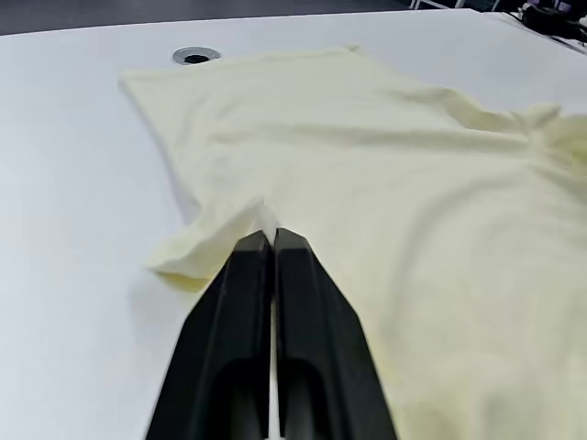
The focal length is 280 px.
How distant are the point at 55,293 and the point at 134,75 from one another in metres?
0.271

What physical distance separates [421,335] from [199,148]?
0.212m

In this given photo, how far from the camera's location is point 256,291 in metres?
0.065

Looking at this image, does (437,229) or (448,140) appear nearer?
(437,229)

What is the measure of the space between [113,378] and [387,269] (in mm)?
159

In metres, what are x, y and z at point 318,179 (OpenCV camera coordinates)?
(0.021, -0.044, 0.226)

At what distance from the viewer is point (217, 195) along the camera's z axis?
0.195m

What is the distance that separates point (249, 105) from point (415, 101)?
19.9 cm

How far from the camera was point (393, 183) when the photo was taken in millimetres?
233

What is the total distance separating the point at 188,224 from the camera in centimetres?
17.8

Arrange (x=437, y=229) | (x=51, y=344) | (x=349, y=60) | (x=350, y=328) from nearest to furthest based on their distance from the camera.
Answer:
1. (x=350, y=328)
2. (x=51, y=344)
3. (x=437, y=229)
4. (x=349, y=60)

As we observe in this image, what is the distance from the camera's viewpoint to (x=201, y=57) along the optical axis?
366mm

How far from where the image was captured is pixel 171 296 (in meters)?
0.153

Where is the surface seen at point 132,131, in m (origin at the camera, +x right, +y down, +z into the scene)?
(-0.144, -0.091, 0.251)

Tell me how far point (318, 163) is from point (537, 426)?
0.686 ft

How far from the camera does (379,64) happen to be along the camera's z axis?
400 mm

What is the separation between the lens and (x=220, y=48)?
0.397 m

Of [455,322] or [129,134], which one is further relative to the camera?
[129,134]

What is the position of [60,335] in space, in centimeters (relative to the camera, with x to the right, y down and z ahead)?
(-11.7, 5.2, 13.9)

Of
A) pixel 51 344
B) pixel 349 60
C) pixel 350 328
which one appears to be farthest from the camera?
pixel 349 60

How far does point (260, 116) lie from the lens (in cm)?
27.2

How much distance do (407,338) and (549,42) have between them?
32.77 inches

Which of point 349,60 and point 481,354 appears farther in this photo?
point 349,60
